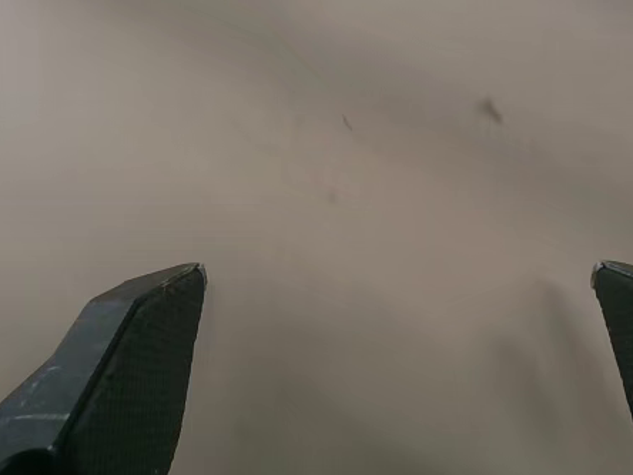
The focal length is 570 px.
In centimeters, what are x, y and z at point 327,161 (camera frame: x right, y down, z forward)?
(0.3, -1.8, 13.8)

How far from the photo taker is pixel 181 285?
0.089 meters

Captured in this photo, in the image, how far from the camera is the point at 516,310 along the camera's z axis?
105 mm

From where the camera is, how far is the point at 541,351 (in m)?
0.100

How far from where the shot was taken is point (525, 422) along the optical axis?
93 millimetres

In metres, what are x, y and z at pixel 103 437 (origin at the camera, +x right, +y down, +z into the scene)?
(-0.024, 0.022, 0.064)

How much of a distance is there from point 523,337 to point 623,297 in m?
0.019

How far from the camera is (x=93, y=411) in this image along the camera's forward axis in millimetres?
62

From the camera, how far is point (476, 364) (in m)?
0.100

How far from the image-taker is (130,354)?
0.071 meters

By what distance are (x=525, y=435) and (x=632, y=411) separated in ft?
0.057

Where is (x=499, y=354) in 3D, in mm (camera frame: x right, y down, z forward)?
(34, 21, 101)

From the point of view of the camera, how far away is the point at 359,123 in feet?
0.473

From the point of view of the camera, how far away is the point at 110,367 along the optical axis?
0.217 ft
